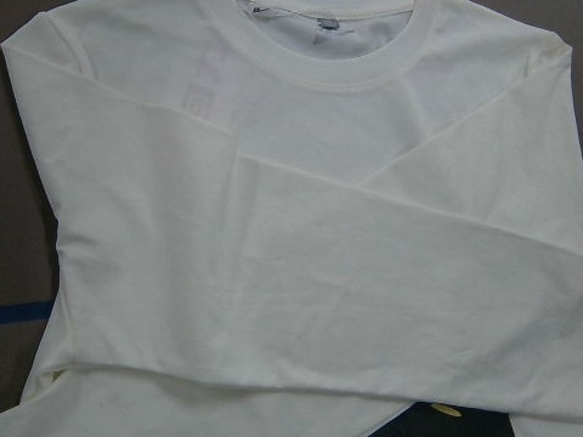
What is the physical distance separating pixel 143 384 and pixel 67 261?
0.083 m

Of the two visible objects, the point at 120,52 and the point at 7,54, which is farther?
the point at 120,52

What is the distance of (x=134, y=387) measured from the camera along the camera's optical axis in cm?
31.8

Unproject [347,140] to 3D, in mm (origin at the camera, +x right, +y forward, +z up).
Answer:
(40, 405, 56)

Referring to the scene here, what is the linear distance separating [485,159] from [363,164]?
0.344ft

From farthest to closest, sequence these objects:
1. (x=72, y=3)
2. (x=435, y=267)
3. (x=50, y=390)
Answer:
(x=435, y=267), (x=72, y=3), (x=50, y=390)

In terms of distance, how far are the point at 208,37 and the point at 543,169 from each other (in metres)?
0.283

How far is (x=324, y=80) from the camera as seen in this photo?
16.23 inches

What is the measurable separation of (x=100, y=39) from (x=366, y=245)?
223 mm

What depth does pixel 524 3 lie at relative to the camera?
507mm

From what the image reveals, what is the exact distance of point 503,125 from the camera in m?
0.460

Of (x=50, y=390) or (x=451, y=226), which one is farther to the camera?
(x=451, y=226)

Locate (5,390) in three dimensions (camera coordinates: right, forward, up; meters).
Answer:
(-0.153, 0.296, -0.092)

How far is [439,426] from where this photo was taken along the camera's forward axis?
0.377 meters

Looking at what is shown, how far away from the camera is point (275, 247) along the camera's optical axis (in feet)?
1.197

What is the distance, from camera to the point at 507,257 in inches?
16.69

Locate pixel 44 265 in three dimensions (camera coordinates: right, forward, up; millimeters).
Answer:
(-142, 317, -27)

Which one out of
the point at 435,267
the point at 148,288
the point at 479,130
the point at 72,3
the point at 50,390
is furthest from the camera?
the point at 479,130

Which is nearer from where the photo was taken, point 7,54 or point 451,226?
point 7,54

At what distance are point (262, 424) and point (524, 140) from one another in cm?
30.3

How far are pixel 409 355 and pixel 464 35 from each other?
26.5 centimetres

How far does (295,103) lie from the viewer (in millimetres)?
398

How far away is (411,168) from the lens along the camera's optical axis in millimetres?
417
